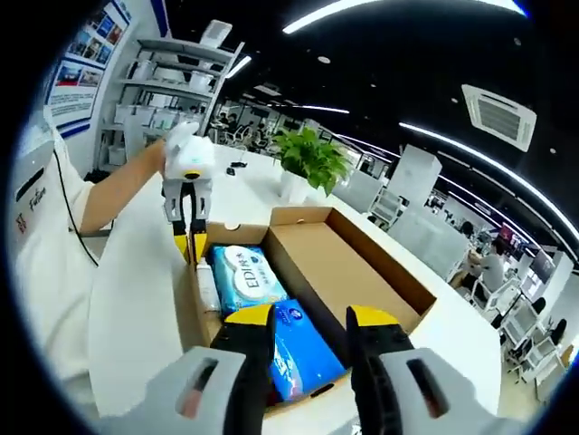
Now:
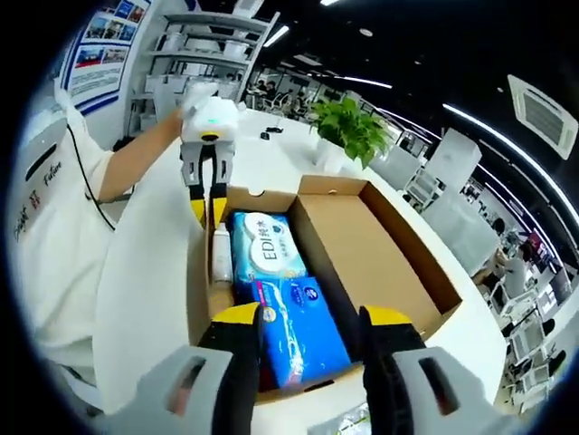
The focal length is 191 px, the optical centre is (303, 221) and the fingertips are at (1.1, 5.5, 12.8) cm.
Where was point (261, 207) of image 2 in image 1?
[237, 240]
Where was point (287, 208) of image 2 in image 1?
[260, 240]
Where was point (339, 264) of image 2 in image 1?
[317, 284]
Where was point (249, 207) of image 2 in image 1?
[226, 240]
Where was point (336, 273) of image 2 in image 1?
[315, 293]
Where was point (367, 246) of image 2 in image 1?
[340, 266]
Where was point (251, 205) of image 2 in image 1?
[227, 239]
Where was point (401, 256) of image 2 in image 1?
[374, 273]
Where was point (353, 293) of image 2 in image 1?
[334, 308]
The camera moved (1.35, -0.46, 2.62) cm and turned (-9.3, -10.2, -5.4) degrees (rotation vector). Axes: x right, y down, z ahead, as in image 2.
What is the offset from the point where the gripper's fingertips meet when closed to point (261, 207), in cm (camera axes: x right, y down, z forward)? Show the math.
In image 1: (237, 240)
Lens distortion: too large to triangulate
Estimated depth ~ 33.4 cm
Right of the camera ~ -7.6 cm
Down from the camera ~ -2.5 cm
From the fingertips = (right, down, depth) - fingertips = (-7.6, -2.5, 33.4) - (1.1, 5.5, 12.8) = (-8.7, -8.0, 20.6) cm
Would the fingertips close on that exact spot? no
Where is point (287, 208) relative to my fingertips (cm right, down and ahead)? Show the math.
In image 1: (260, 240)
Lens distortion: small
Corrected for the turn = (260, 240) rotated by (9.3, 10.2, 5.4) degrees = (295, 206)
Disparity in x = 295 - 287 = 8 px, too small to triangulate
Estimated depth ~ 35.7 cm
Right of the camera ~ -3.1 cm
Down from the camera ~ -2.3 cm
From the fingertips = (right, down, depth) - fingertips = (-3.1, -2.3, 35.7) - (1.1, 5.5, 12.8) = (-4.2, -7.8, 22.9) cm
Would the fingertips close on that exact spot? no
